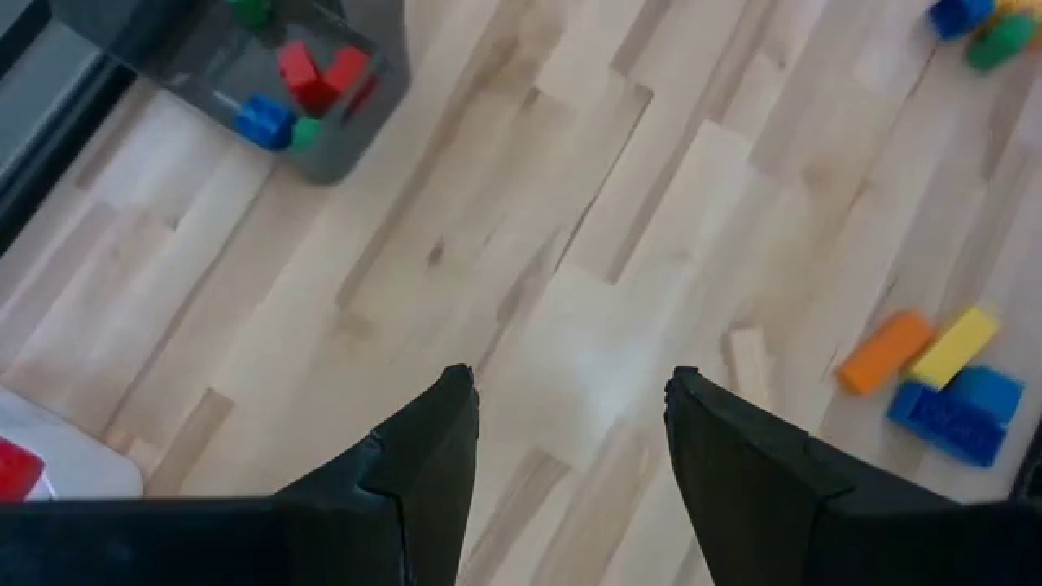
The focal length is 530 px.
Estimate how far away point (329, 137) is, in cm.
34.5
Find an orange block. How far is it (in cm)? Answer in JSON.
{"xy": [899, 341], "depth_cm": 37.7}
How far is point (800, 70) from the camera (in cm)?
42.3
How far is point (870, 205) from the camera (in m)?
0.406
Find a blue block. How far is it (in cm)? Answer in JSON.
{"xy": [266, 121], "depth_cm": 38.1}
